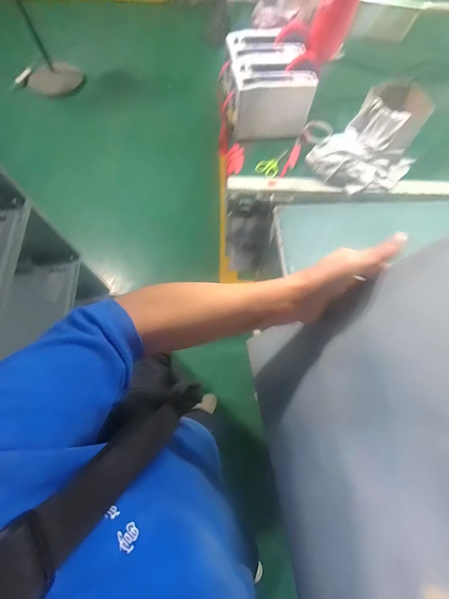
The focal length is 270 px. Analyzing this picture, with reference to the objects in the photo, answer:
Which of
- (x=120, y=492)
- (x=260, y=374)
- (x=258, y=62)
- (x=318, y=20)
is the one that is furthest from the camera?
(x=318, y=20)

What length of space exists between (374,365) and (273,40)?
98.7cm

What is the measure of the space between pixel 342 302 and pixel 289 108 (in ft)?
2.369

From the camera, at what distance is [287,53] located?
773 mm

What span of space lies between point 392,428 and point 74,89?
2.865 meters

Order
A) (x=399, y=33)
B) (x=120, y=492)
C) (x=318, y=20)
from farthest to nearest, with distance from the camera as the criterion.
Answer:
(x=399, y=33) > (x=318, y=20) > (x=120, y=492)

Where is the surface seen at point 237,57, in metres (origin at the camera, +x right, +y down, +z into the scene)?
(0.036, -0.665, 0.748)

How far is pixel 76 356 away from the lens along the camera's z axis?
20.4 cm

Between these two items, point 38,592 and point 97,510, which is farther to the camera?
point 97,510

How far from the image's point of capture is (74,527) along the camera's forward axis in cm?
16.2

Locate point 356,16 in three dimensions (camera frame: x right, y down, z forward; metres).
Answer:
(0.480, -1.025, 0.983)

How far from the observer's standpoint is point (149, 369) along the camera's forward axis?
1.483 ft

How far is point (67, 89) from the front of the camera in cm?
202.9

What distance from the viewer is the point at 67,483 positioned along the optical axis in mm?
170

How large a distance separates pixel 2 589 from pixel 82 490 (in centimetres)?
6.0

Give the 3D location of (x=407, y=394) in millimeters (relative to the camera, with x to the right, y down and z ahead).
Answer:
(145, 75, 215)

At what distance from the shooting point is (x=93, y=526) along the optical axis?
172 mm

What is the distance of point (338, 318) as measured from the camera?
0.890 feet

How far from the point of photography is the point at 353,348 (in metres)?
0.255

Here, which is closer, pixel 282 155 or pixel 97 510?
pixel 97 510

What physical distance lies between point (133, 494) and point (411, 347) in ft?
0.811

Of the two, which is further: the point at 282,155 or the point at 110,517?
the point at 282,155

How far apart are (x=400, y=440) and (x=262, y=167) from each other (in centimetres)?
74.2
